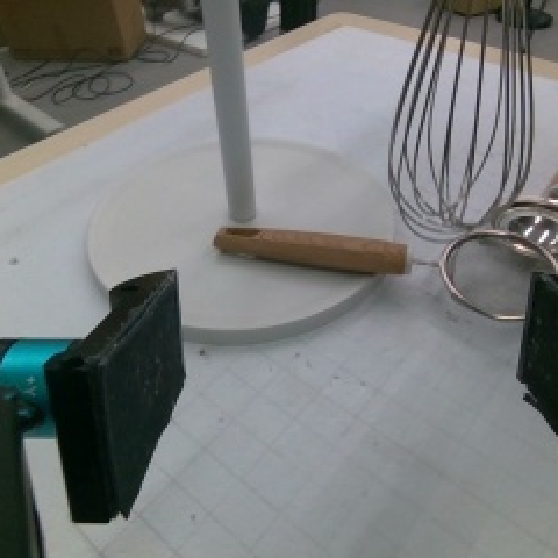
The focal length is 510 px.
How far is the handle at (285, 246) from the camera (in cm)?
31.1
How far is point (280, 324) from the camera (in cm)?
28.1
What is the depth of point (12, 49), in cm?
210.1
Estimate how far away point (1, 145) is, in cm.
161.3
